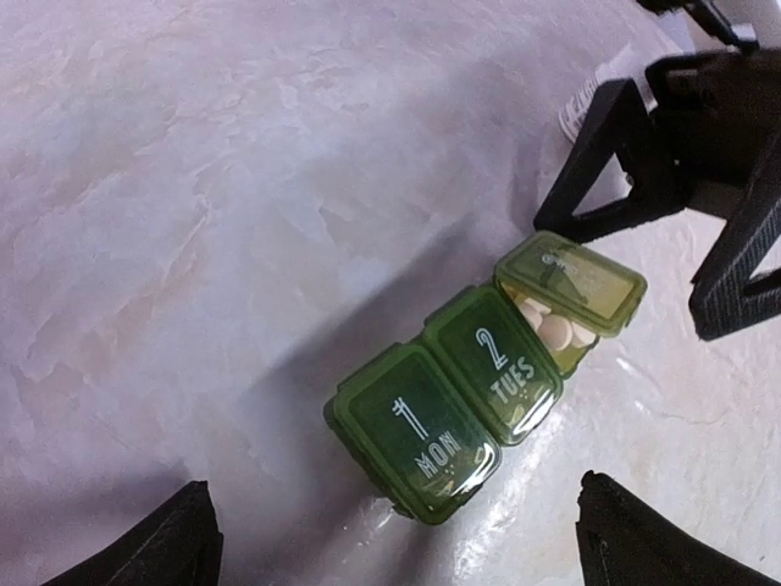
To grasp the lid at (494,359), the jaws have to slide right.
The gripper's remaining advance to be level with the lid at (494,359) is 2.9 cm.
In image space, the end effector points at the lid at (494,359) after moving up.
